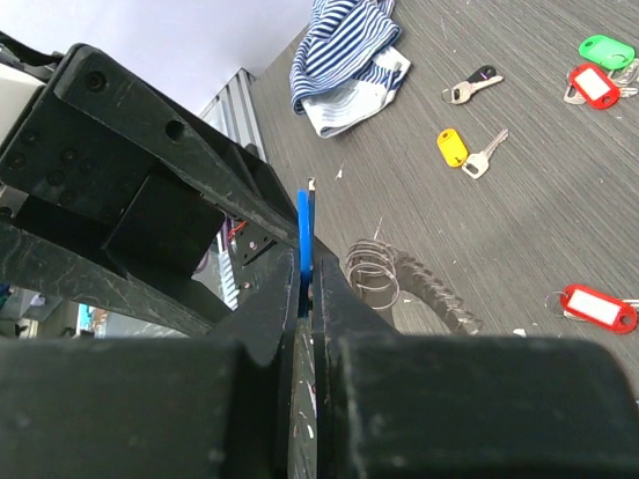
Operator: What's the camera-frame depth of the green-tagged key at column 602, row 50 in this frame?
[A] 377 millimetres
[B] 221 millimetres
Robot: [A] 377 millimetres
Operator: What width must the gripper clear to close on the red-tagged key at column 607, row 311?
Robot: 21 millimetres.
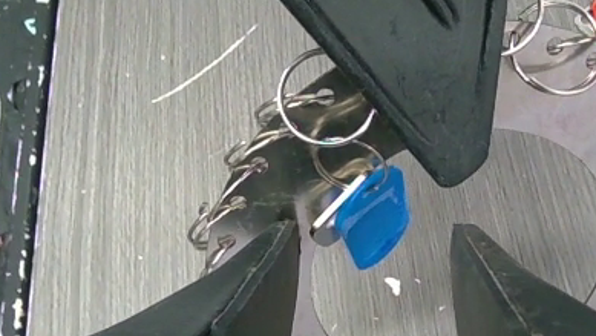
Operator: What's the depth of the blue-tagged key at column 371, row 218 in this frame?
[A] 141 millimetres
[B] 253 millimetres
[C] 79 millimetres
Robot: [A] 141 millimetres
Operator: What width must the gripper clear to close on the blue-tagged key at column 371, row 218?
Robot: 20 millimetres.
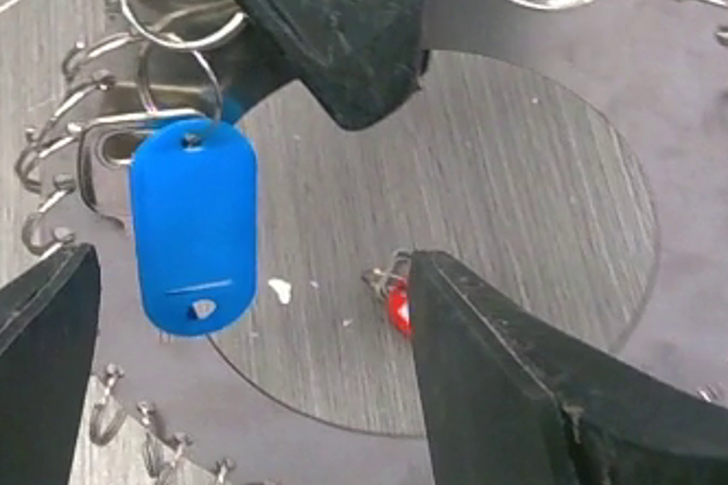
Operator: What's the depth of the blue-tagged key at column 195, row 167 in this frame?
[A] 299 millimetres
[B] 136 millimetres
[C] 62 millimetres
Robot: [B] 136 millimetres
